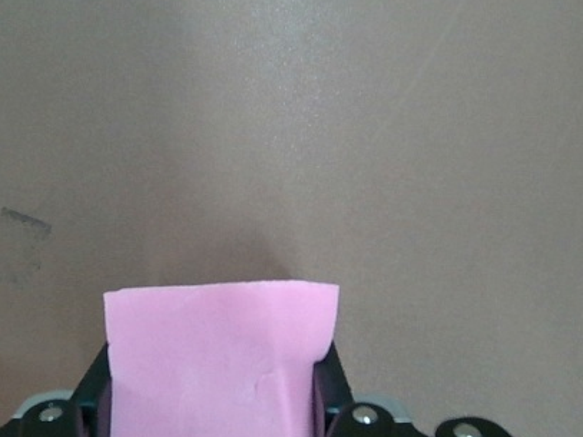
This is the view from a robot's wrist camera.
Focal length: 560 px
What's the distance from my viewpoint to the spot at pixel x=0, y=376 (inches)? 7.5 inches
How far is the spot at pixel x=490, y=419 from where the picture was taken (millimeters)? 201 millimeters
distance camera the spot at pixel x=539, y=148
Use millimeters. 220 millimeters
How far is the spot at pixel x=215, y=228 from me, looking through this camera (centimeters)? 20.5 centimeters
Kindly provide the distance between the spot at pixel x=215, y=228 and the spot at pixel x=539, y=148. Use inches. 5.1 inches
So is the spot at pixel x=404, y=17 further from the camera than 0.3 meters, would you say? no
